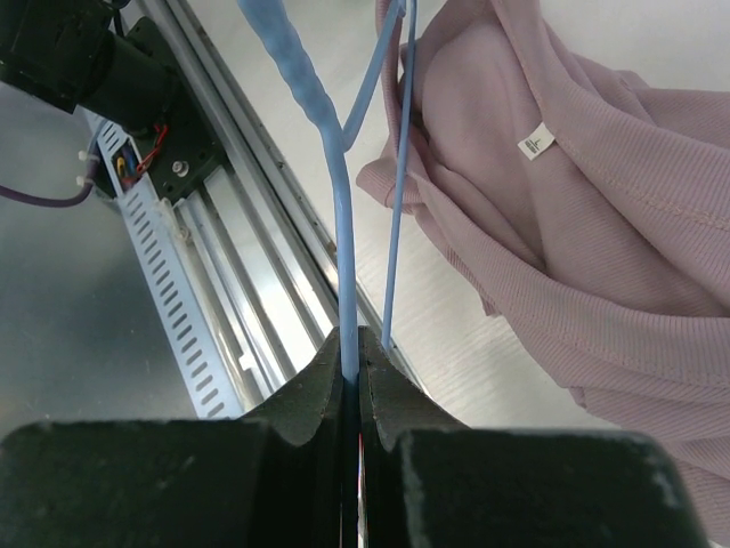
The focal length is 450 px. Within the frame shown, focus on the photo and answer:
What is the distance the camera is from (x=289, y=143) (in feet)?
1.071

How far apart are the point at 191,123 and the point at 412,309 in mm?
246

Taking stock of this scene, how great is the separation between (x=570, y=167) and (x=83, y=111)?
1.592 ft

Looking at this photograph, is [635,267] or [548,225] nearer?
[635,267]

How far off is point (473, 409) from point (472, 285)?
0.066 m

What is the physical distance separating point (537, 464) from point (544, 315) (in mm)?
160

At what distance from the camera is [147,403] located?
34.5 centimetres

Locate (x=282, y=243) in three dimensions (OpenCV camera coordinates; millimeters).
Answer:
(-58, -24, 312)

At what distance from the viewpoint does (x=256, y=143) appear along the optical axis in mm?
342

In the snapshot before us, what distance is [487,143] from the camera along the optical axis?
21.6cm

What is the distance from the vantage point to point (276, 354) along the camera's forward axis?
299 millimetres

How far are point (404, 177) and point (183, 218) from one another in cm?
21.2

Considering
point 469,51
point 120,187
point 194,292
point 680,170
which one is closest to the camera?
point 680,170

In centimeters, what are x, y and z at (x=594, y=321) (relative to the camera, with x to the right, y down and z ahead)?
(8.7, 1.6, 16.8)

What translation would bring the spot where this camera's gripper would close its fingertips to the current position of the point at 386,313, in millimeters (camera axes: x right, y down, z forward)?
(16, 1, 118)

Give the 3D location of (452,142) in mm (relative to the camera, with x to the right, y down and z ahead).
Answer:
(44, -68, 225)

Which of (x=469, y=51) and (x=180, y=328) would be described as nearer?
(x=469, y=51)

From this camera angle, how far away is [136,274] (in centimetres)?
37.7

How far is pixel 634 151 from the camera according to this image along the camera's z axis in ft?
0.529

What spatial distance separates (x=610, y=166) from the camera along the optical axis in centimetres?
16.5

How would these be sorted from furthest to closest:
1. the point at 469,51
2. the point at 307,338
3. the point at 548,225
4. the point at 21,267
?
the point at 21,267 > the point at 307,338 > the point at 469,51 > the point at 548,225

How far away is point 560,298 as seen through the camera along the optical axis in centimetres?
17.6

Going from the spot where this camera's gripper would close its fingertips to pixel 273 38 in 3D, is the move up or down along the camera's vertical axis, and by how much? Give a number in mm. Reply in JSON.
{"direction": "up", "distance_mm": 62}

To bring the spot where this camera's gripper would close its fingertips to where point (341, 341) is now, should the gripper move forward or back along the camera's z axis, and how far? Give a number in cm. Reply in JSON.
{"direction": "back", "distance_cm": 3.5}

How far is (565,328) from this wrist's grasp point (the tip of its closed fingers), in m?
0.087

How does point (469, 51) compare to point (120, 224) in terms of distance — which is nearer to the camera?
point (469, 51)

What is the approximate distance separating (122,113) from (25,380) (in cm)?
27.3
